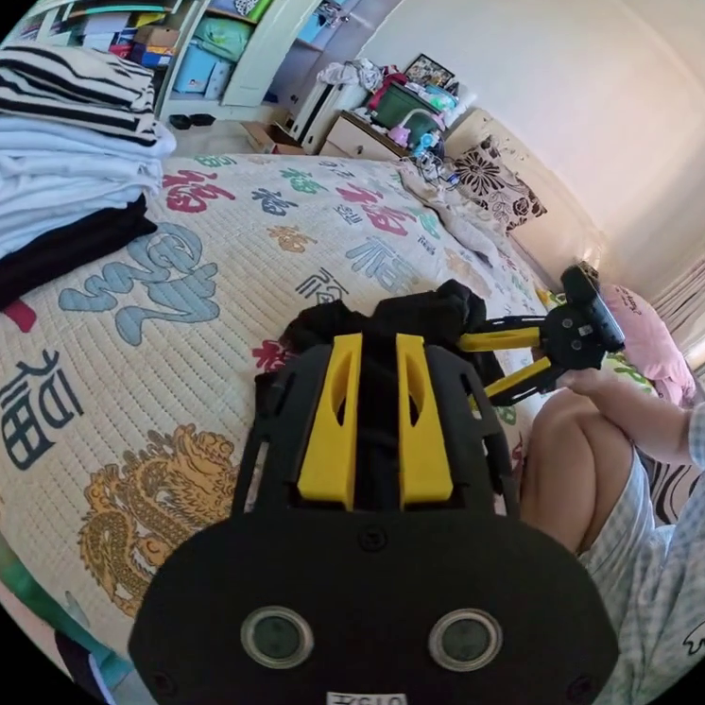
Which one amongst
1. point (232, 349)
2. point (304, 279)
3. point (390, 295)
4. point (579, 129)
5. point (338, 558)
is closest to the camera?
point (338, 558)

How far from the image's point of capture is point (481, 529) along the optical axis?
47 mm

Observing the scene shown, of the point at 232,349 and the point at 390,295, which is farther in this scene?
the point at 390,295

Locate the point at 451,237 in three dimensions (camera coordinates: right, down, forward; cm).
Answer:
(31.3, -36.7, 76.0)

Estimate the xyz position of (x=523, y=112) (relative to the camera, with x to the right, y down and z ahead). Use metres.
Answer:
(1.118, -1.615, 1.070)

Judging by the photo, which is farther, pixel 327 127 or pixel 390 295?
pixel 327 127

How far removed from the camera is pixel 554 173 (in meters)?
1.19

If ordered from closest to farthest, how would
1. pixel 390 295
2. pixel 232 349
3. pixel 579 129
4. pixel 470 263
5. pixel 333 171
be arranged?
1. pixel 232 349
2. pixel 390 295
3. pixel 333 171
4. pixel 470 263
5. pixel 579 129

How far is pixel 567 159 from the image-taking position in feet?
3.60

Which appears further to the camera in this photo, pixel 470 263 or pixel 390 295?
pixel 470 263

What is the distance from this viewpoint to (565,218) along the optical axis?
1293mm

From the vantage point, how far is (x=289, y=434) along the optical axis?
0.257ft

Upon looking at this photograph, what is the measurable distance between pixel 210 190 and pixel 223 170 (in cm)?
8.1

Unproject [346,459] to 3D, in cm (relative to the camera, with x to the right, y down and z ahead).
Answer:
(-0.2, 3.0, 7.2)

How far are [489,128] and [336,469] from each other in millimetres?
2063

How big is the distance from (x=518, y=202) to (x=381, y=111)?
1024 millimetres

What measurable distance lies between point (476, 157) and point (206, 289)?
5.326 feet

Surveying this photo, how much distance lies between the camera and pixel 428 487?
6.2 cm

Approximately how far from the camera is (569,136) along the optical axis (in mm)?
1008

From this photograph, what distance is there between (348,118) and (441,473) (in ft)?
5.79

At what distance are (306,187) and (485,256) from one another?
0.66 m

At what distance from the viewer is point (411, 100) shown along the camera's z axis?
3.559ft

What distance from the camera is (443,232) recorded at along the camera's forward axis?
0.74 meters
